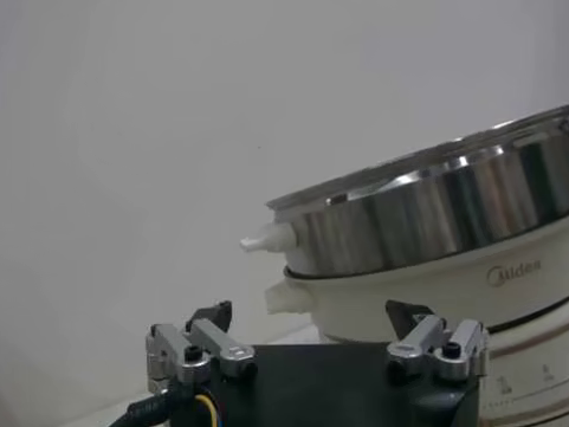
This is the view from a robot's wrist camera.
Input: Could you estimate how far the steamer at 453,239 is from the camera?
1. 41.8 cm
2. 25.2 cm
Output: 2.
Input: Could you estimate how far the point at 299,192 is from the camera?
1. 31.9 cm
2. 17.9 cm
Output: 1.
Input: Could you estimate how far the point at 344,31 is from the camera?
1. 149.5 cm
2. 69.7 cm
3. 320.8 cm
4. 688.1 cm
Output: 2.
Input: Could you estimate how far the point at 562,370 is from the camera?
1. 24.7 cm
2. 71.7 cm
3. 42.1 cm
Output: 1.
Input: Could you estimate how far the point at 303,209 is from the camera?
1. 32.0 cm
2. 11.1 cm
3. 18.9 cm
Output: 1.
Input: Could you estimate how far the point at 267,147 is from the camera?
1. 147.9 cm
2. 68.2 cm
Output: 2.
